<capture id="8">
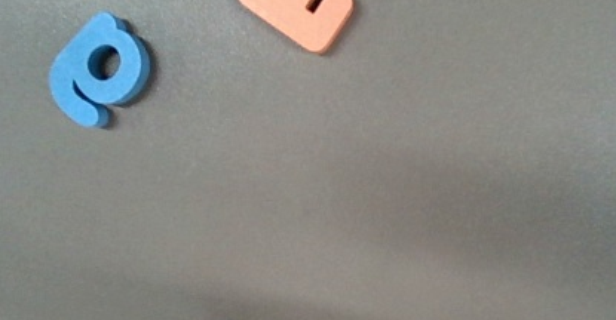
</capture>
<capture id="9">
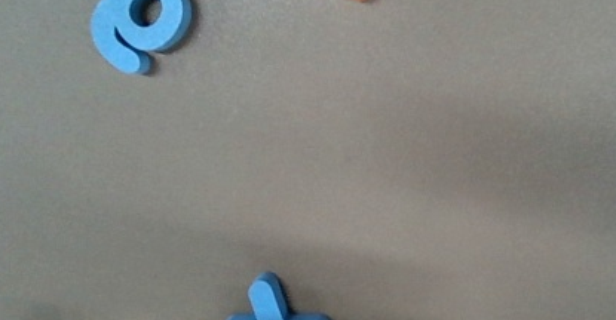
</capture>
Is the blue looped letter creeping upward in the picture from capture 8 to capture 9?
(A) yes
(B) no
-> (A)
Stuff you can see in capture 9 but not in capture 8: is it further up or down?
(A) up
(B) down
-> (B)
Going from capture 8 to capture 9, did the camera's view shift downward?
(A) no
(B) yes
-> (B)
